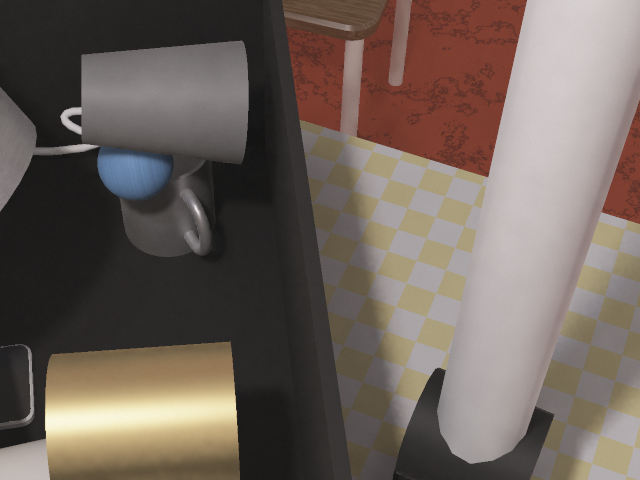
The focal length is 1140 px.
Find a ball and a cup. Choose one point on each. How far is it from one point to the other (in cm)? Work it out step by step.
Ball: at (134, 172), depth ≈ 83.8 cm
Cup: at (168, 100), depth ≈ 78.3 cm
Gap across the image ≈ 5.6 cm
Depth gap = 83.8 - 78.3 = 5.5 cm
Total distance = √(gap across the image² + depth gap²) = √(5.6² + 5.5²) = 7.8 cm
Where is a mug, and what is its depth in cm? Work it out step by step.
Position in the image: (143, 414)
Edge pixels: (45, 420), (235, 410)
Size in the image = √((235 - 45)² + (420 - 410)²) = 190 px
True size ≈ 10.9 cm
Distance from the camera = focal length × true size / size in the image = 1140 × 10.9 / 190 = 65.4 cm
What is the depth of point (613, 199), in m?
2.097
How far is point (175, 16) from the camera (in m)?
0.918
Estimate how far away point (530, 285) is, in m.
0.577
